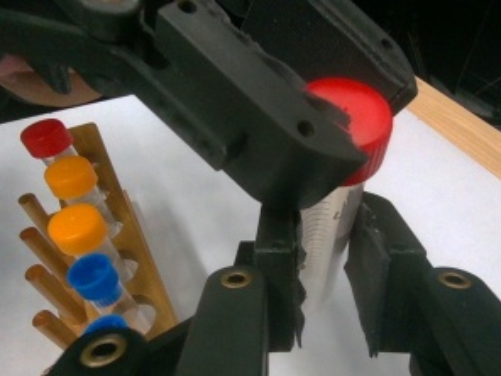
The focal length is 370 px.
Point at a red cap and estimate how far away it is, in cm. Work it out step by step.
Location: (46, 139)
Opposite edges: (28, 150), (63, 126)
Size in the image = sqrt((63 - 28)**2 + (150 - 126)**2) = 42 px
Actual size ~ 2.0 cm
Depth = focal length * actual size / size in the image = 370 * 2.0 / 42 = 17.6 cm
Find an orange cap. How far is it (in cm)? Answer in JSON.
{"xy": [77, 224], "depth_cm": 15.2}
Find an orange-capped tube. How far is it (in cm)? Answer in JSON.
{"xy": [70, 173], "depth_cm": 17.3}
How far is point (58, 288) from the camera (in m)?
0.209
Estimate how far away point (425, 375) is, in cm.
7.1
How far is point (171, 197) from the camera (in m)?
0.337
